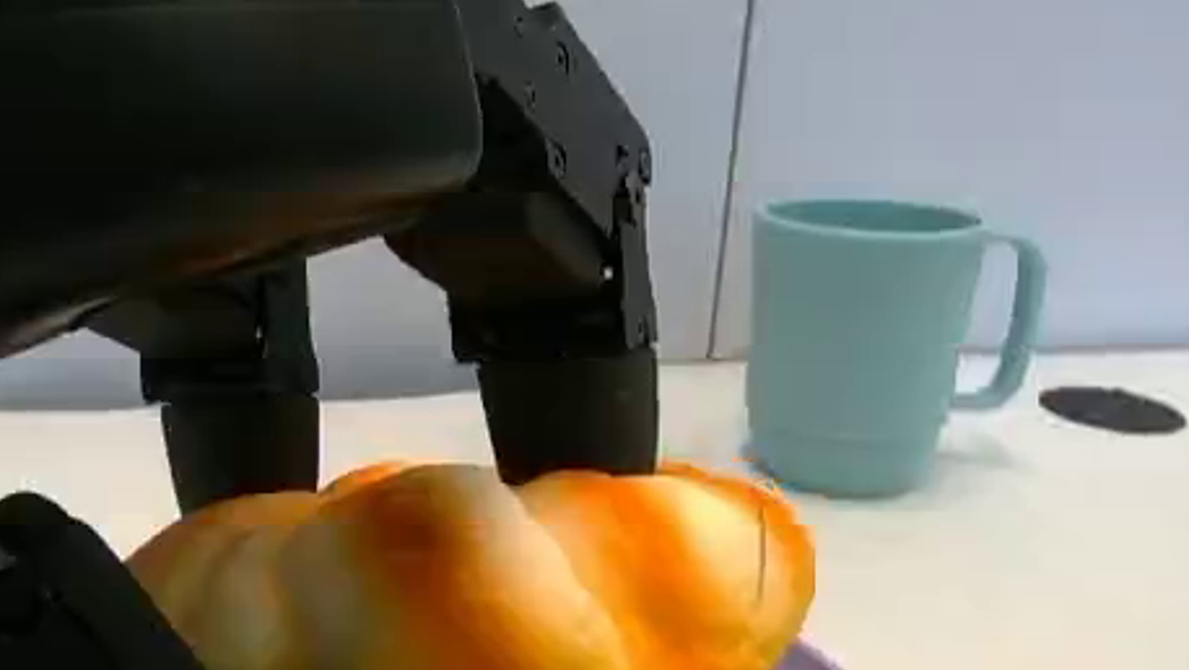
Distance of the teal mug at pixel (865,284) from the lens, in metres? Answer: Somewhere near 0.321 m.
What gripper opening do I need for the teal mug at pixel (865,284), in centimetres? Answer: That'd be about 10.0 cm.
